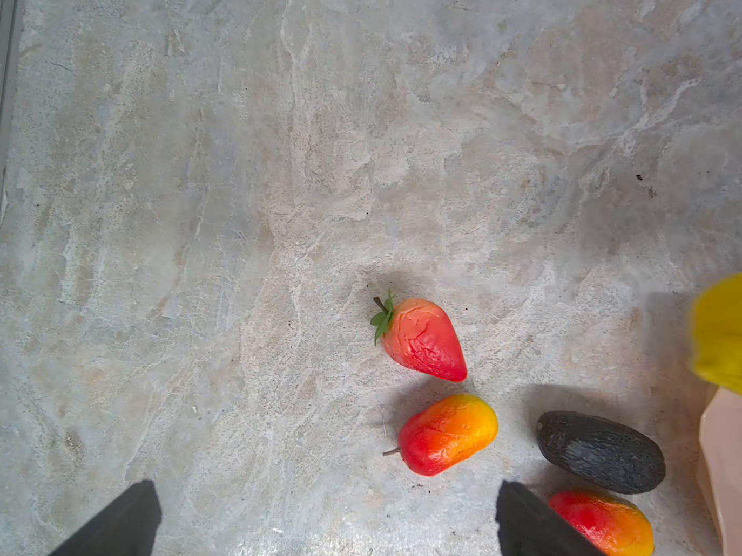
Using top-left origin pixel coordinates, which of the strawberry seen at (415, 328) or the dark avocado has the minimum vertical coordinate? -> The strawberry
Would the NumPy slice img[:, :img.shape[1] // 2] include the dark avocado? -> No
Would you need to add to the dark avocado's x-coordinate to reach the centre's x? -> No
